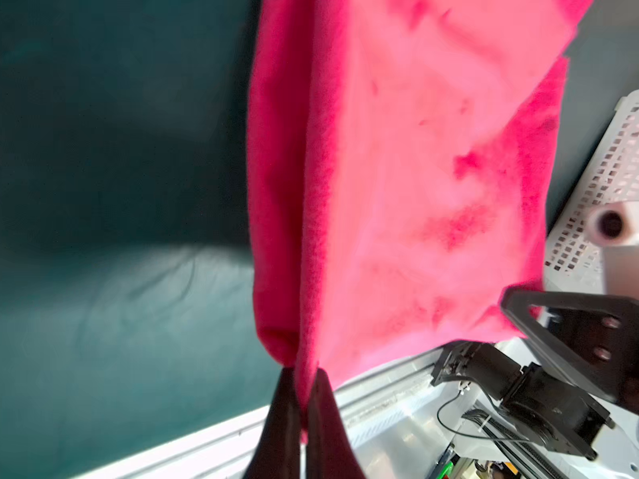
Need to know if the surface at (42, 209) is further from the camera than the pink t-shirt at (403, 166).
No
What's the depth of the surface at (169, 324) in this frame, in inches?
About 4.9 inches
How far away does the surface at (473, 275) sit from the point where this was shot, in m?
About 0.202 metres
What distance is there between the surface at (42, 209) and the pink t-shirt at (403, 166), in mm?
About 141 millimetres
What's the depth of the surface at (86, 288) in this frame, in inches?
About 3.8 inches
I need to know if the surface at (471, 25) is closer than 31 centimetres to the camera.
Yes
